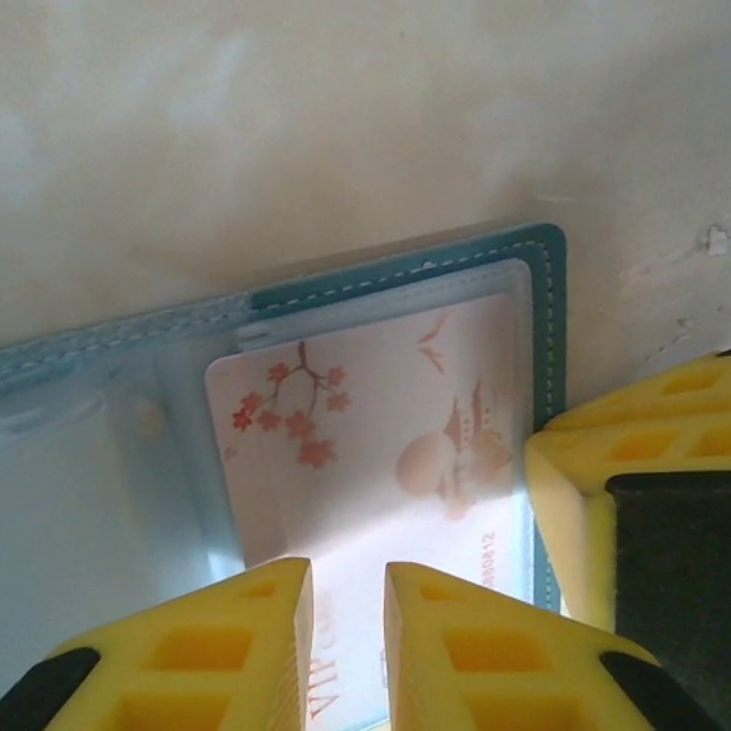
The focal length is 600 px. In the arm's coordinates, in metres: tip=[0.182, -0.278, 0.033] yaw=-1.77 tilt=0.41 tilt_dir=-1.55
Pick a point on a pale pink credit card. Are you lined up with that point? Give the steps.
Pale pink credit card: at (366, 437)
Where the gripper would land: (319, 538)
Gap right in the image ≈ 0.010 m
Gap up in the image ≈ 0.017 m
Image right, in the arm's axes = (cos(yaw), sin(yaw)) = (cos(-1.77), sin(-1.77)) = (-0.198, -0.980)
Image up, in the arm's axes = (-sin(yaw), cos(yaw)) = (0.980, -0.198)
Move = gap right × image right + gap up × image up = 0.010 × (-0.198, -0.980) + 0.017 × (0.980, -0.198) = (0.015, -0.013) m
Target = tip + move = (0.182, -0.278) + (0.015, -0.013) = (0.197, -0.291) m
Distance to move = √(0.015² + (-0.013)²) = 0.01985 m
Lined up (within 0.02 m)? 0.01985 < 0.02, so yes
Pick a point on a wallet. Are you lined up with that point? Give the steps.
Wallet: at (335, 418)
Where the gripper would land: (319, 538)
Gap right in the image ≈ 0.004 m
Gap up in the image ≈ 0.022 m
Image right, in the arm's axes = (cos(yaw), sin(yaw)) = (cos(-1.77), sin(-1.77)) = (-0.198, -0.980)
Image up, in the arm's axes = (-sin(yaw), cos(yaw)) = (0.980, -0.198)
Move = gap right × image right + gap up × image up = 0.004 × (-0.198, -0.980) + 0.022 × (0.980, -0.198) = (0.021, -0.008) m
Target = tip + move = (0.182, -0.278) + (0.021, -0.008) = (0.203, -0.286) m
Distance to move = √(0.021² + (-0.008)²) = 0.022 m
Lined up (within 0.02 m)? 0.022 ≥ 0.02, so no
